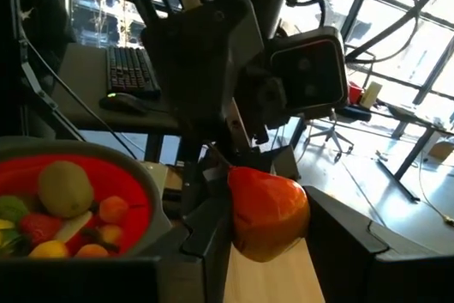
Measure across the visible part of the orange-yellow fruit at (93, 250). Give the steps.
Physical size ≈ 2.2 cm
Opposite edges: (79, 250), (105, 250)
Apparent size = 105 − 79 = 26 px
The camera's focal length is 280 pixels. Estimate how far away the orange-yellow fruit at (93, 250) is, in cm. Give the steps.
Distance = focal length × physical size / apparent size = 280 × 2.2 / 26 = 23.7 cm
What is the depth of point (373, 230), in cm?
6.9
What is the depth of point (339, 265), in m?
0.073
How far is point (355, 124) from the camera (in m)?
4.060
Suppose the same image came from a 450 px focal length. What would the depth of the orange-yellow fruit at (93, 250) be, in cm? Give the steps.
Distance = focal length × physical size / apparent size = 450 × 2.2 / 26 = 38.1 cm
